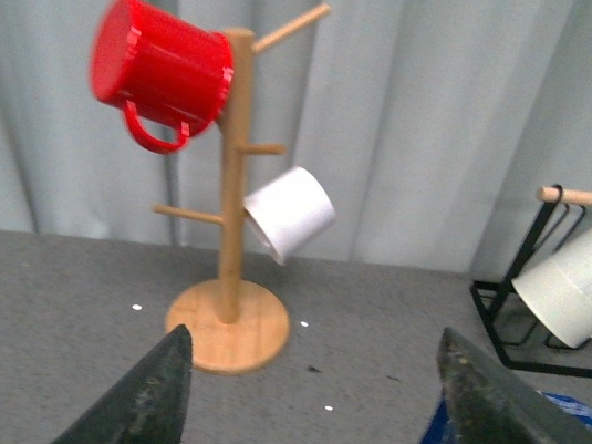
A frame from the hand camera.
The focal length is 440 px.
Compared with the jaws, the red mug at (163, 70) is off to the left.
The distance between the lens and the cup at (573, 289) is 392 mm.
The scene depth at the red mug at (163, 70) is 264 mm.
The cup at (573, 289) lies to the gripper's right.
